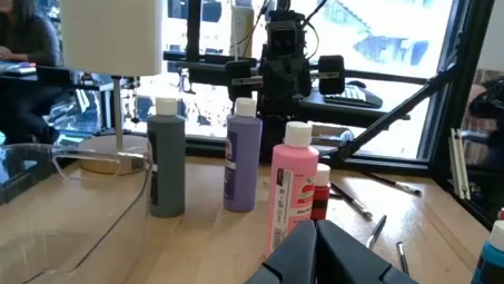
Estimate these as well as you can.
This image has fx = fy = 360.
1. Imagine someone sliding the grey bottle at (x=166, y=124) over to the pink bottle at (x=294, y=163). Right or left, in the image?
Right.
2. The grey bottle at (x=166, y=124) stays put; if you carried the purple bottle at (x=243, y=123) there, would you move it right or left across the image?
Left.
3. Moving the gripper 6 inches ahead, are its fingertips carried past the grey bottle at (x=166, y=124)?
No.
